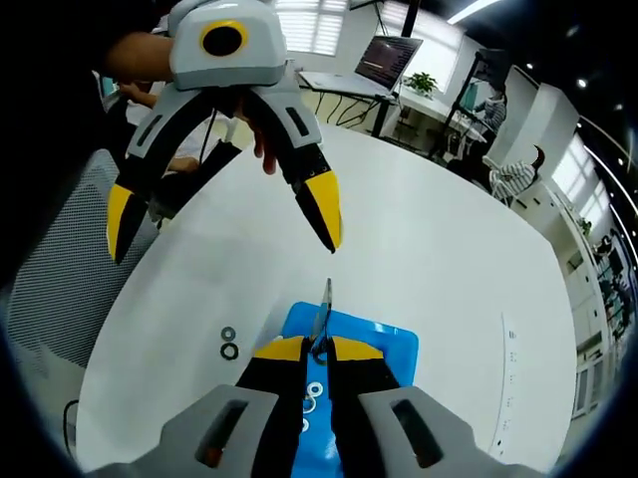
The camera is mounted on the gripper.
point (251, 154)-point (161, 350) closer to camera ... point (161, 350)
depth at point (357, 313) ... 23.1 cm
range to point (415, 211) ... 36.5 cm
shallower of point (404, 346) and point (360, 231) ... point (404, 346)
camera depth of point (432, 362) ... 20.1 cm
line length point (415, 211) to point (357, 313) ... 23.6 cm
